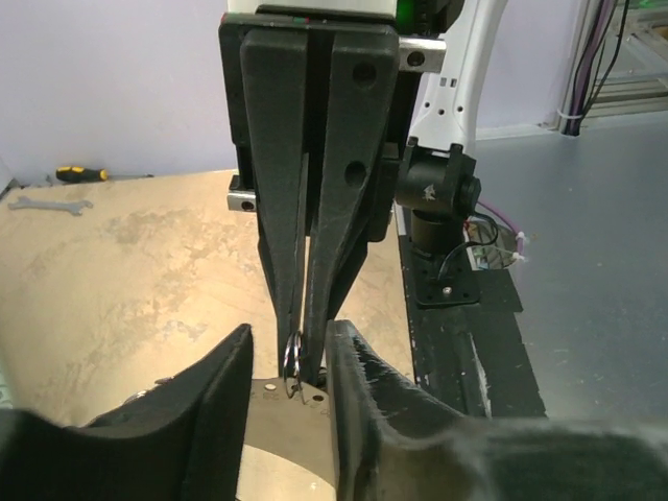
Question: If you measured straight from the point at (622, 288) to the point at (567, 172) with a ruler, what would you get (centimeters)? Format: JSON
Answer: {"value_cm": 22.9}

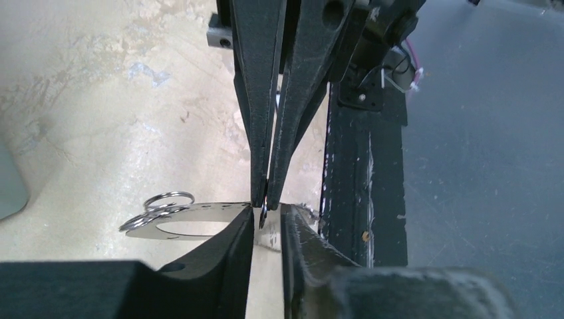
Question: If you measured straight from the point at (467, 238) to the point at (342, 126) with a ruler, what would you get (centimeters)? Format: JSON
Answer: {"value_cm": 22.3}

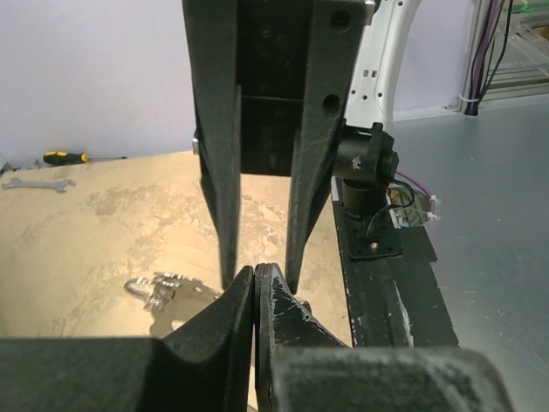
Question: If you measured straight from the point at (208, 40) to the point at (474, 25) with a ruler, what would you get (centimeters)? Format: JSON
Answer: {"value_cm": 67.5}

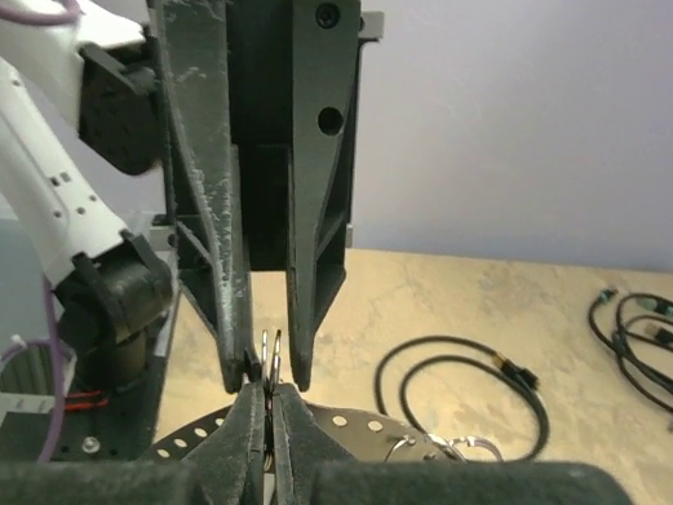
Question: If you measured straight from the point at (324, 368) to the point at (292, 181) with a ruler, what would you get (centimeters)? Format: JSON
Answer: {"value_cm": 43.8}

